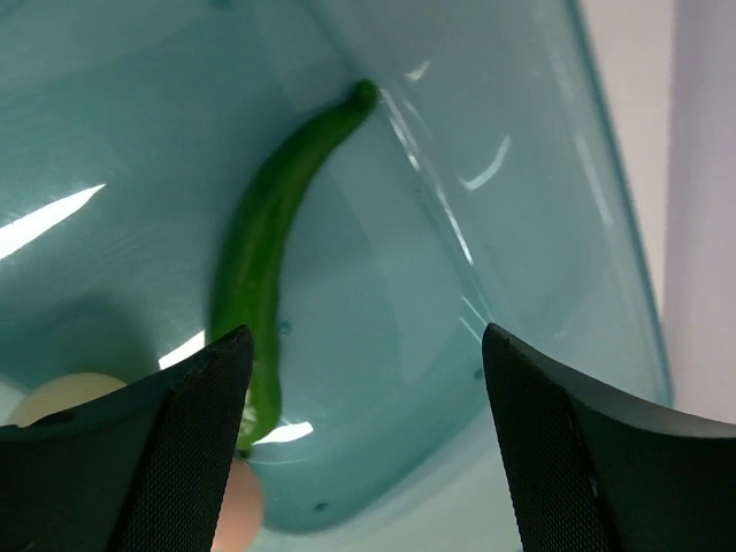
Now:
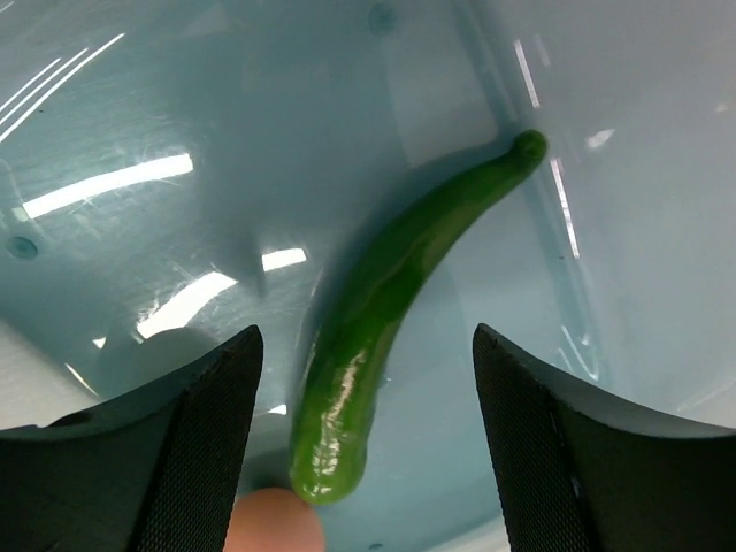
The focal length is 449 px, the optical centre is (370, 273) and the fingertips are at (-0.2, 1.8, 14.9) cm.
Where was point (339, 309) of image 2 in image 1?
[227, 271]
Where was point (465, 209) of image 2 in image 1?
[319, 146]
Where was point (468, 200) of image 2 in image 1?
[320, 139]
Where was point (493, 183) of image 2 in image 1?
[338, 122]
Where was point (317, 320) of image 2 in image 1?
[211, 275]
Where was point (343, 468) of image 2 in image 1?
[259, 401]
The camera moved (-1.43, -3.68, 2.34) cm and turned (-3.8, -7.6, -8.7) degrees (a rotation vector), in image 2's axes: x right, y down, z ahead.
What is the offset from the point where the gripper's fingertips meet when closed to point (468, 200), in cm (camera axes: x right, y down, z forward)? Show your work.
Match in image 1: (320, 139)
Lens distortion: small
Without the rotation = (320, 139) rotated by (3.8, 7.6, 8.7) degrees = (403, 105)
Parallax in y = 105 − 200 = -95 px
Pixels from centre = 105 − 273 = -168 px
Depth = (focal length × move down − pixels from centre × move ahead) ÷ parallax = (449 × (-3.68) − (-168) × 2.34) ÷ (-95) = (-1652.32 − (-393.12)) ÷ (-95) = -1259.2 ÷ (-95) = 13.3 cm
Right of the camera = (x − centre x) × depth ÷ focal length = (468 − 370) × 13.3 ÷ 449 = 2.9 cm
Down from the camera = (y − centre y) × depth ÷ focal length = (200 − 273) × 13.3 ÷ 449 = -2.2 cm
Offset = (right, down, depth) − fingertips = (2.9, -2.2, 13.3) − (-0.2, 1.8, 14.9) = (3.1, -4.0, -1.6) cm
Between the fingers? no
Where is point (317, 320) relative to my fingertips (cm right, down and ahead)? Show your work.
Match in image 1: (211, 275)
Lens distortion: small
Without the rotation = (211, 275) rotated by (3.8, 7.6, 8.7) degrees = (278, 227)
Parallax in y = 227 − 320 = -93 px
Pixels from centre = 227 − 273 = -46 px
Depth = (focal length × move down − pixels from centre × move ahead) ÷ parallax = (449 × (-3.68) − (-46) × 2.34) ÷ (-93) = (-1652.32 − (-107.64)) ÷ (-93) = -1544.68 ÷ (-93) = 16.6 cm
Right of the camera = (x − centre x) × depth ÷ focal length = (317 − 370) × 16.6 ÷ 449 = -2.0 cm
Down from the camera = (y − centre y) × depth ÷ focal length = (320 − 273) × 16.6 ÷ 449 = 1.7 cm
Offset = (right, down, depth) − fingertips = (-2.0, 1.7, 16.6) − (-0.2, 1.8, 14.9) = (-1.8, -0.1, 1.7) cm
Between the fingers? maybe
